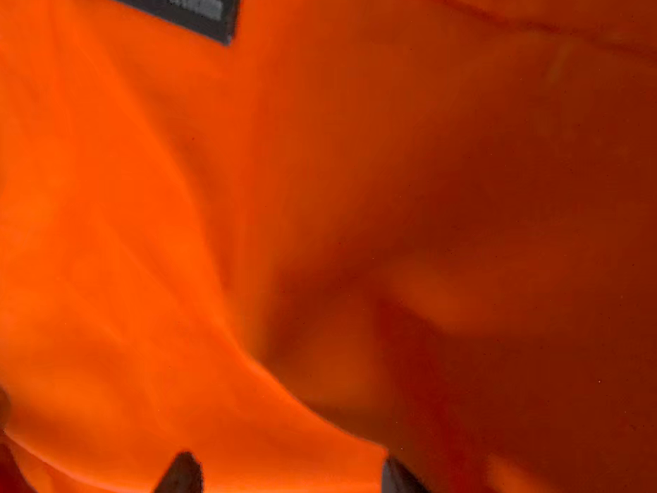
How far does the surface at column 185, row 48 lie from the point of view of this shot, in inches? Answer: Approx. 3.4 inches.
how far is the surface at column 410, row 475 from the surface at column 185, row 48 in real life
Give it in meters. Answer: Approx. 0.085 meters.
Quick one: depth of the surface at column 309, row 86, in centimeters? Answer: Approx. 8.0 centimeters.
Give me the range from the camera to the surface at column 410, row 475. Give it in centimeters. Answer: Approx. 9.0 centimeters.
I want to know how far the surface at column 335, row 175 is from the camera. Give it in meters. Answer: Approx. 0.081 meters.
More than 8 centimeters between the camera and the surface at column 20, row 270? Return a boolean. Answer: True
